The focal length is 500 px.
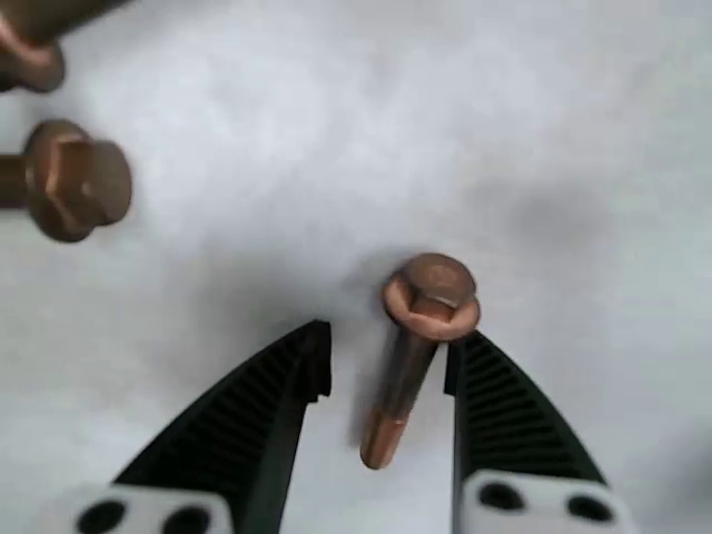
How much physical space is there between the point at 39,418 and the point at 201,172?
9.2 centimetres

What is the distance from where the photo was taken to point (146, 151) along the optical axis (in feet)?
0.329

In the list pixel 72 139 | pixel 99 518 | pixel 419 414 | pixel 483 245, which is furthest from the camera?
pixel 419 414

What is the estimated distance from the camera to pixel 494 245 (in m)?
0.117

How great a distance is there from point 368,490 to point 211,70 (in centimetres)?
14.2

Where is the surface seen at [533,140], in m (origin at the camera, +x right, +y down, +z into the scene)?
(0.036, -0.026, 0.102)

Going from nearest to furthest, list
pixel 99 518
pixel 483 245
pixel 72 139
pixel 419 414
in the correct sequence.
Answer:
pixel 99 518, pixel 72 139, pixel 483 245, pixel 419 414

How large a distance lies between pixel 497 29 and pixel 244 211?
0.061 m

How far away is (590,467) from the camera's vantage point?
3.32 inches

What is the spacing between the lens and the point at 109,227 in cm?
10.8

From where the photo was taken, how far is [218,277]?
11.9 centimetres

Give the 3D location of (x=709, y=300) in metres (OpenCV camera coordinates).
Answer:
(0.092, 0.009, 0.130)

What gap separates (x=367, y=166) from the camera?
0.104 metres

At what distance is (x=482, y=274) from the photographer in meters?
0.122

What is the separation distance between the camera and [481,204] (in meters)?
0.110

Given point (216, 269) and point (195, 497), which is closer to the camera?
point (195, 497)

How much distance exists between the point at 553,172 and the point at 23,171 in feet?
0.341

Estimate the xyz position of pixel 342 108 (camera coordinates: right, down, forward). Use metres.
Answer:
(-0.002, -0.030, 0.096)

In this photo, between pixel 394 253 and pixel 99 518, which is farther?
pixel 394 253

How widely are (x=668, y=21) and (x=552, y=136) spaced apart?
1.06 inches

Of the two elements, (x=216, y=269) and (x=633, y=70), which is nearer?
(x=633, y=70)

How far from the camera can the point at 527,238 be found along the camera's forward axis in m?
0.116

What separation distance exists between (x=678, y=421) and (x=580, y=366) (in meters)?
0.047
